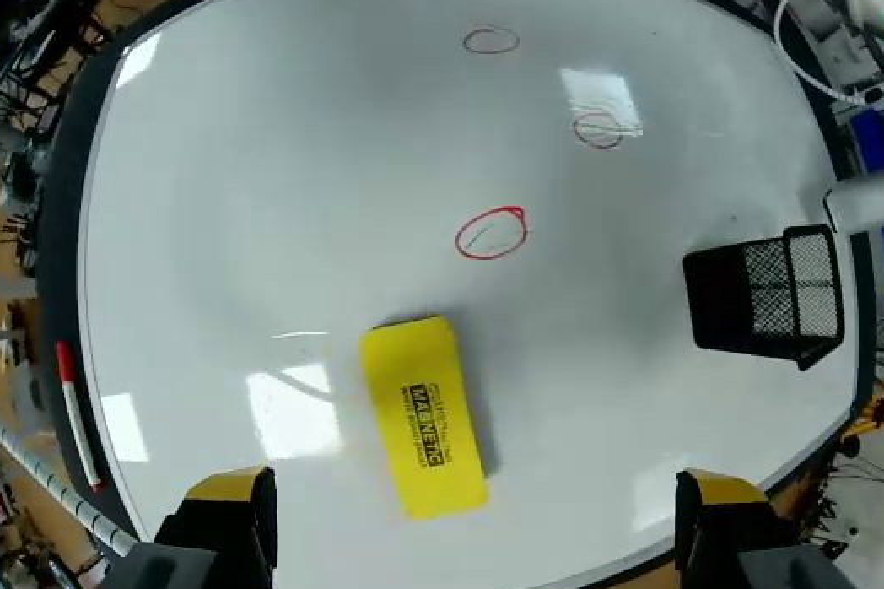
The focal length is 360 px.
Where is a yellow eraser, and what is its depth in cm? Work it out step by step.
Location: (409, 356)
Edges: (379, 428), (468, 409)
Span in pixels = √((468 − 379)² + (428 − 409)²) = 91 px
True span ≈ 4.7 cm
Distance from the camera = focal length × true span ÷ span in pixels = 360 × 4.7 ÷ 91 = 18.6 cm
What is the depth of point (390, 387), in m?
0.174
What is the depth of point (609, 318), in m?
0.218
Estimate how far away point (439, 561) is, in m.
0.204
